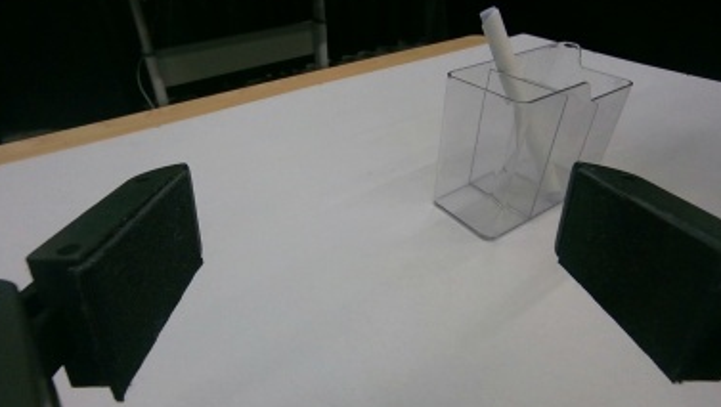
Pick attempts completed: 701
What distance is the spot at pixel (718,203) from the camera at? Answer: 327 mm
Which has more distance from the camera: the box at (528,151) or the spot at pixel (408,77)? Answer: The spot at pixel (408,77)
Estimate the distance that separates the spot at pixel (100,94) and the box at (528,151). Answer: 1946 mm
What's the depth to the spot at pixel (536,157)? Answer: 267 mm
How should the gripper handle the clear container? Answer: Gently, keeping it upright.
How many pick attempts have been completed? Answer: 701 pick attempts
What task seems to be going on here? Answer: Possibly reaching for the container or the white stick in it.
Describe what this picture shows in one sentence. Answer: Between two dark gripper fingers, a clear plastic container holding a white, stick-like object stands on a white surface with a wooden edge.
